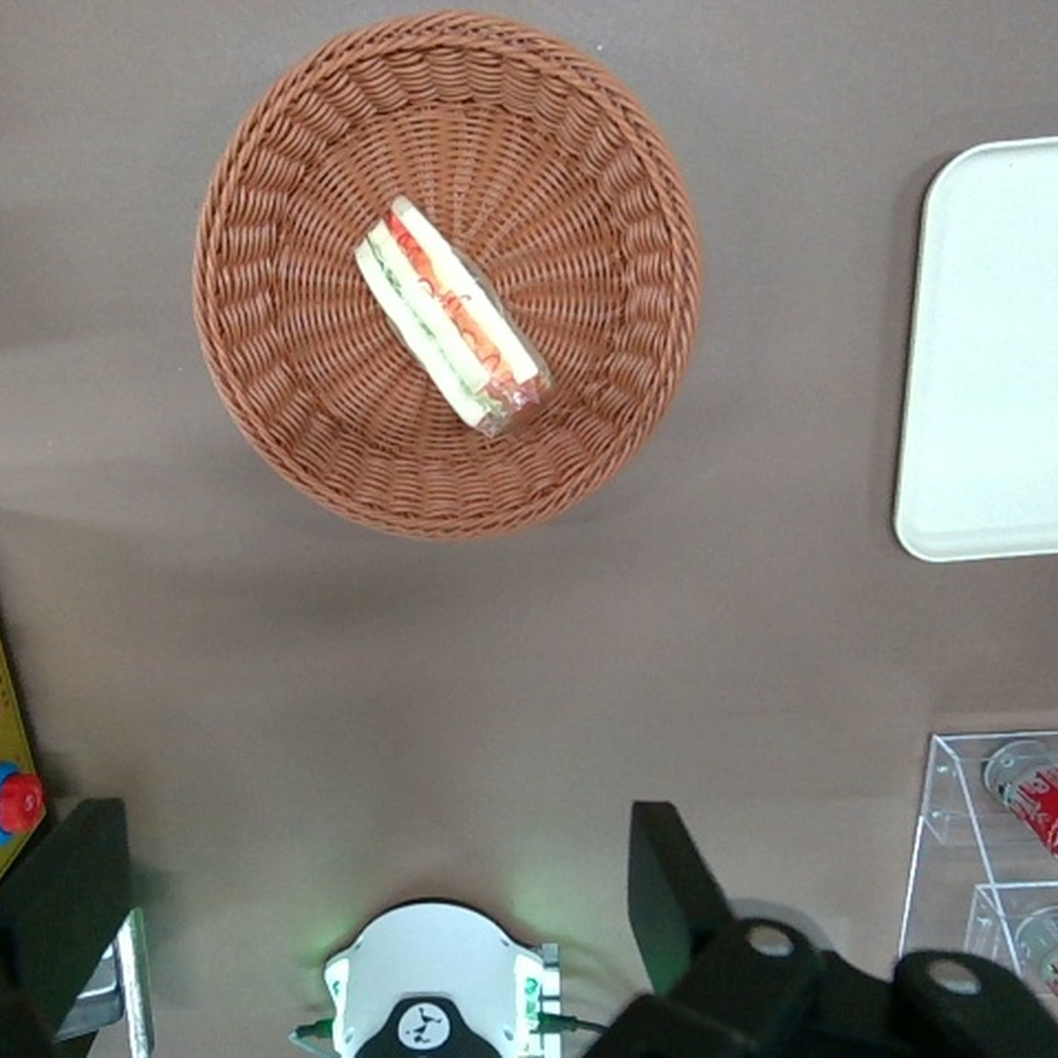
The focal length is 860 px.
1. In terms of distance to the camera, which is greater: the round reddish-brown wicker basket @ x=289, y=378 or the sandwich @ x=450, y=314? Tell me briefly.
The farther one is the round reddish-brown wicker basket.
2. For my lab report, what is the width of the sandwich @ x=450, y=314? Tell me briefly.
It measures about 49 millimetres.
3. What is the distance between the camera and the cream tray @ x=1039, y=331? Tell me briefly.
Roughly 542 millimetres from the viewpoint.
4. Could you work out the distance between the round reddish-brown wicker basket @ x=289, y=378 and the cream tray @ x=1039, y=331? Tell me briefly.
The distance is about 480 millimetres.
